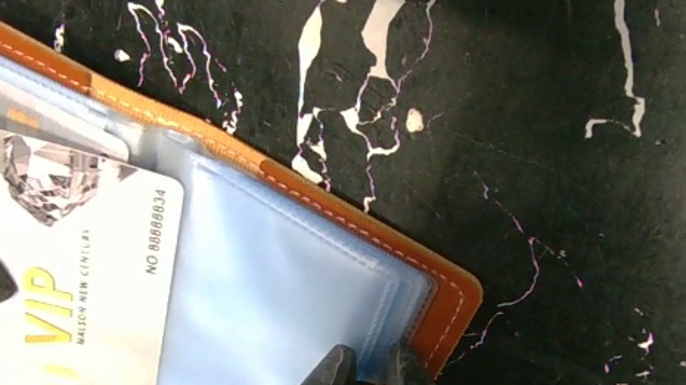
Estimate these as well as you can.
Query: Would the hand remain short of the card holder at (303, 278) following a 3.3 cm forward move along its axis?
(1) Yes
(2) No
Result: (2) No
Query: If you want to line up with the card holder at (303, 278), is it a left or a right move?
(1) left
(2) right
Result: (1) left
